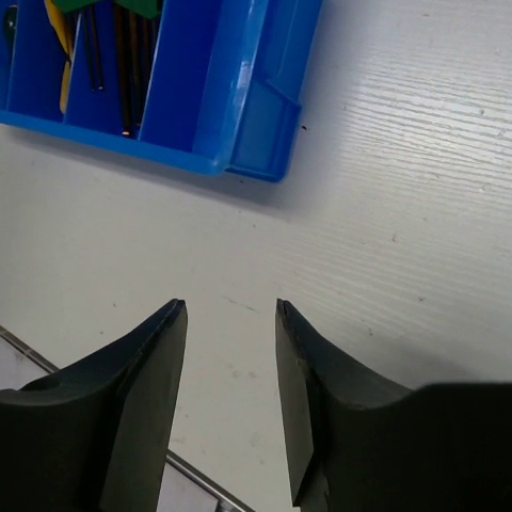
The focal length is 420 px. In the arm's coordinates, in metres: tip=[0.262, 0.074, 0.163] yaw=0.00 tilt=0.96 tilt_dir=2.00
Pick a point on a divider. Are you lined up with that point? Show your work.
Divider: at (40, 58)
Going straight down, the gripper lands at: (353, 279)
Gap right in the image ~ -0.278 m
Gap up in the image ~ 0.190 m
Image right, in the arm's axes = (cos(yaw), sin(yaw)) = (cos(0.00), sin(0.00)) = (1.000, 0.000)
Image up, in the arm's axes = (-sin(yaw), cos(yaw)) = (0.000, 1.000)
Move = gap right * image right + gap up * image up = -0.278 * (1.000, 0.000) + 0.190 * (0.000, 1.000) = (-0.278, 0.190) m
Target = tip + move = (0.262, 0.074) + (-0.278, 0.190) = (-0.016, 0.264) m
Distance to move = sqrt((-0.278)**2 + 0.190**2) = 0.337 m
Lined up (within 0.02 m)? 0.337 >= 0.02, so no
